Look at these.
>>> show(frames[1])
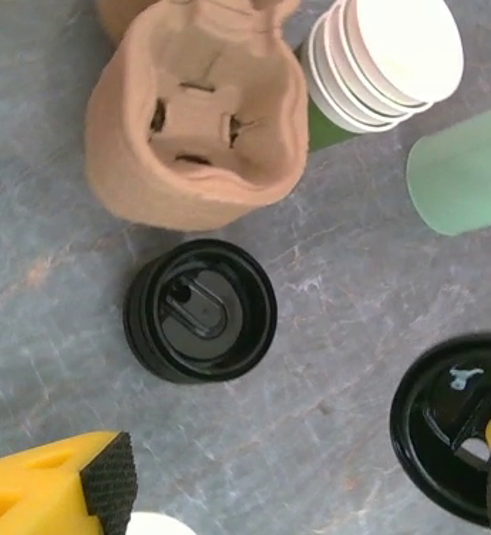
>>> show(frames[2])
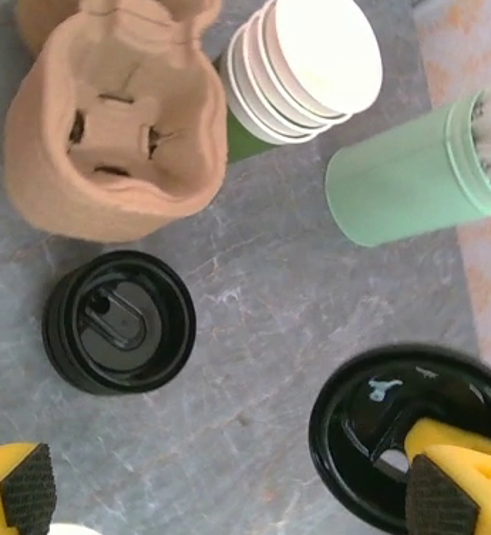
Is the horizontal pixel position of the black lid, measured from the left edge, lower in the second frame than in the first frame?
yes
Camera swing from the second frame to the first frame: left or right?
left
